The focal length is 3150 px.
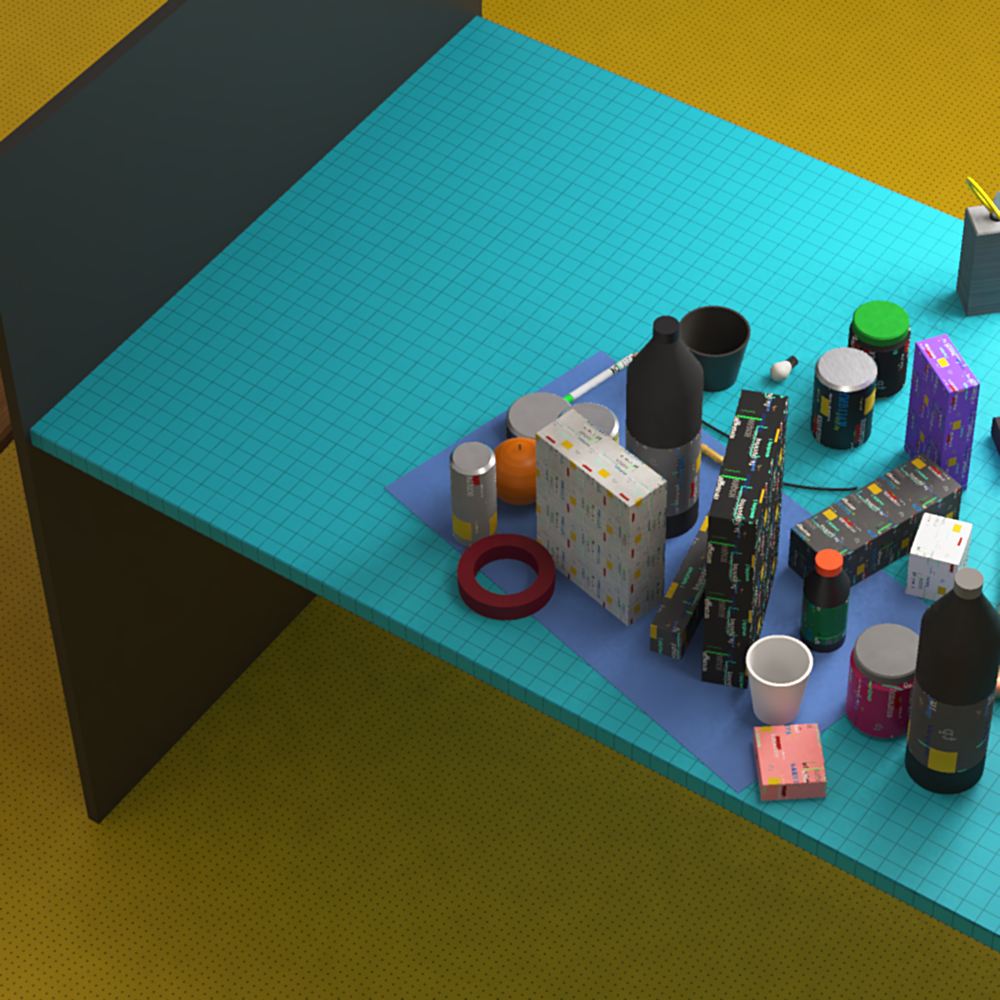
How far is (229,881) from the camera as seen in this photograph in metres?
4.376

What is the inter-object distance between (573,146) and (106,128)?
73.3 cm

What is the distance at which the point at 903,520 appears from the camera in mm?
3643

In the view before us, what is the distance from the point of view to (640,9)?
5.651 meters

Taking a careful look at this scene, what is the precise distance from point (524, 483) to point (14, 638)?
1250 millimetres

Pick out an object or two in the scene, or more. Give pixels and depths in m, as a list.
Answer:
- bottle (825, 604): 3.534 m

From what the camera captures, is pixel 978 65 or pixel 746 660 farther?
pixel 978 65

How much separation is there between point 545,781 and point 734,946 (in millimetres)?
382

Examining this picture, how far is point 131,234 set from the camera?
3.875 m

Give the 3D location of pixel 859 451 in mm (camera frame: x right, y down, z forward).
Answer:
(435, -59, 3811)

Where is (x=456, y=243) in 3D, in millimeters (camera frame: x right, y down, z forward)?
(-56, -332, 4075)

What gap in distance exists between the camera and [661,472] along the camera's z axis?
3634mm

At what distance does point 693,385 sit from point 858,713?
1.352 feet

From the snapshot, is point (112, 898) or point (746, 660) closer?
point (746, 660)

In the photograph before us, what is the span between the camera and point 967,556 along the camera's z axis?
3.661 m

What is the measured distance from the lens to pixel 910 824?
343.2 centimetres

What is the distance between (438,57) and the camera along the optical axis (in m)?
4.330

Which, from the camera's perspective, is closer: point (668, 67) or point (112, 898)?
point (112, 898)
